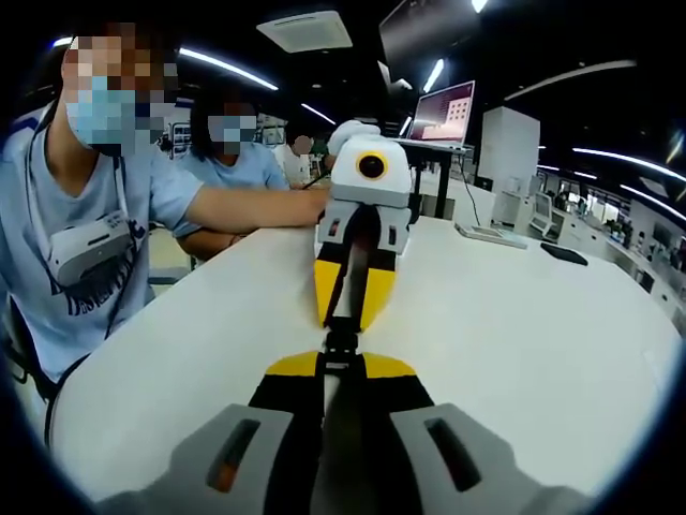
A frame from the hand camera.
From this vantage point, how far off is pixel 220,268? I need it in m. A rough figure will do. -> ~0.22 metres.
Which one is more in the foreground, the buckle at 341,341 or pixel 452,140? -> The buckle at 341,341.
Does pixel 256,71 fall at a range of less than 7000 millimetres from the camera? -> Yes.
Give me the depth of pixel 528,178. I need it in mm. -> ~2976 millimetres.
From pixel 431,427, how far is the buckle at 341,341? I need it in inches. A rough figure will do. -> ~3 inches.
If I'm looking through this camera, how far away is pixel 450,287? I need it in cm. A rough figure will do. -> ~21 centimetres.
